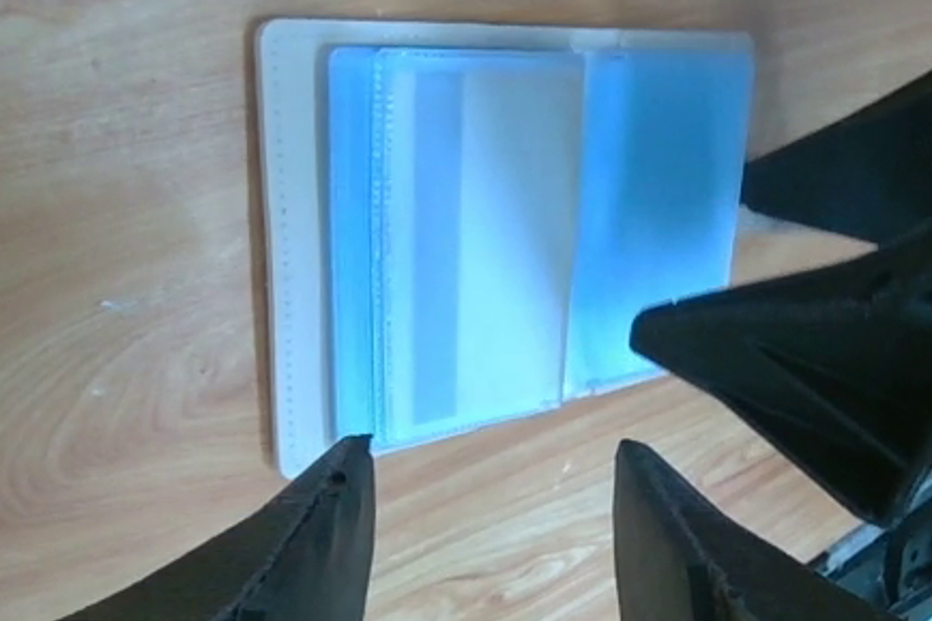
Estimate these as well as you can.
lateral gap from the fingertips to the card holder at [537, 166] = Right 1 cm
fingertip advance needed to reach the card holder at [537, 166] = 10 cm
